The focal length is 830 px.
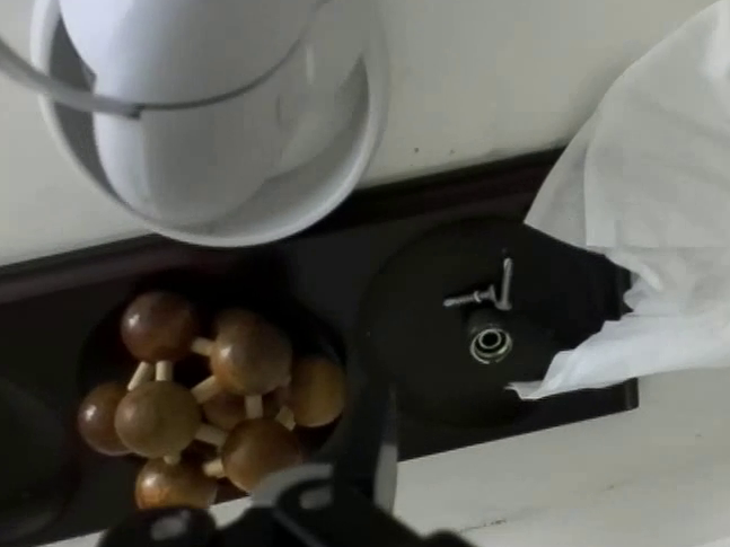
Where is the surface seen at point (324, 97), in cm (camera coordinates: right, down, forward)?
(-0.9, -4.0, 19.4)

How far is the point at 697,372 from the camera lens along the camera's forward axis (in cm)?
31.9

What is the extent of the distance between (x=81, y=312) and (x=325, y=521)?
0.617ft

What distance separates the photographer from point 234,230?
9.85 inches

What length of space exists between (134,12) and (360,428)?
0.074 m

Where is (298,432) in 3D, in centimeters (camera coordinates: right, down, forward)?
(-2.2, 5.4, 28.4)

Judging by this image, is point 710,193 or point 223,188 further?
point 710,193

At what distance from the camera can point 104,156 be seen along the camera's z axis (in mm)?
134

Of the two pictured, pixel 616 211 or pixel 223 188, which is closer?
pixel 223 188

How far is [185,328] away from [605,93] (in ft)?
0.495

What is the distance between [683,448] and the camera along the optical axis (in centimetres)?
33.8

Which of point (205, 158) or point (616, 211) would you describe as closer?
point (205, 158)

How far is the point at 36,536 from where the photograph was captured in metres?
0.324

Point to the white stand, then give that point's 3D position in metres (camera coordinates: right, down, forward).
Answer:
(212,109), at (-0.023, -0.025, 0.133)

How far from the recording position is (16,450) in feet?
1.000

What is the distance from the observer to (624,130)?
0.253 m

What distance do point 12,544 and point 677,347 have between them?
0.253 metres

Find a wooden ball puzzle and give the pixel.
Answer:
[223, 404]

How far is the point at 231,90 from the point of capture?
5.33 inches
